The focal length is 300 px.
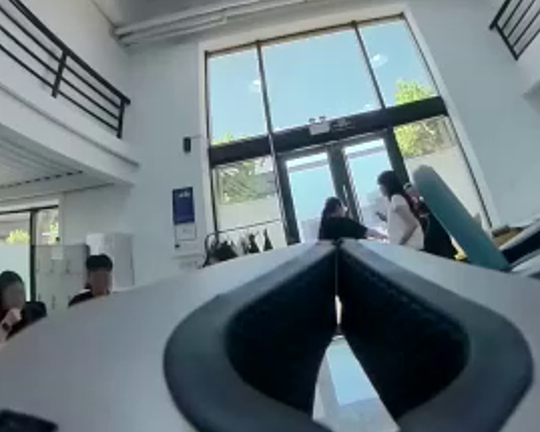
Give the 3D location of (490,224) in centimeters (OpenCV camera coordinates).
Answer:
(253.7, 26.7, 309.0)

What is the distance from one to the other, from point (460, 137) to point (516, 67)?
4.613 ft

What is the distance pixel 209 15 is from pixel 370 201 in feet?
11.05

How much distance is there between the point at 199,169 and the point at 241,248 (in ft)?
3.52

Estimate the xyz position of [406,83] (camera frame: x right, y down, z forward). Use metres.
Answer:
(1.849, -1.731, 3.544)

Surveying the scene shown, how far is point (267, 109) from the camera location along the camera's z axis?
3931 mm

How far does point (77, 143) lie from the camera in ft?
9.71

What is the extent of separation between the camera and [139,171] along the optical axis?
3.91 metres

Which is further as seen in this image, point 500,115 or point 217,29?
point 217,29

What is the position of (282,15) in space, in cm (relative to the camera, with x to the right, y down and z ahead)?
(7.2, -286.1, 374.0)

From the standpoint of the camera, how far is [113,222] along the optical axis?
390.0 cm

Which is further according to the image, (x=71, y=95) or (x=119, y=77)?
(x=119, y=77)

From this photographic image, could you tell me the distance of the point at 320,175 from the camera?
3.68 m

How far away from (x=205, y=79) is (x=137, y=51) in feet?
4.22

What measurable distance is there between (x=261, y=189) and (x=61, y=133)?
226.5 cm

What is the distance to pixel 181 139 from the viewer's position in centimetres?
385.7

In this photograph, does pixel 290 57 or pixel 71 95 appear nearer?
pixel 71 95

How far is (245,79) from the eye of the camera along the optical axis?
160.44 inches

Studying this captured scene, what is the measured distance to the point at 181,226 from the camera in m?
3.71

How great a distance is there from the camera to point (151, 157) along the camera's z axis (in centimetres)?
390.4

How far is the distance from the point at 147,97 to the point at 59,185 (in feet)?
5.75
